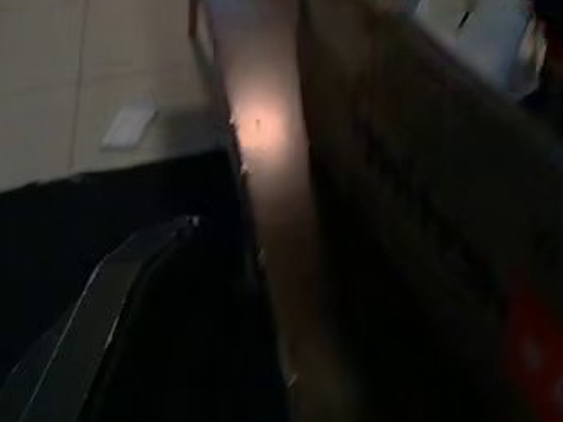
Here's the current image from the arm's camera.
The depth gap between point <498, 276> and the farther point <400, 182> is 6.3cm.
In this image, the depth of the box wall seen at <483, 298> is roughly 26.4cm.
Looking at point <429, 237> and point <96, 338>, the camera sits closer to point <96, 338>.
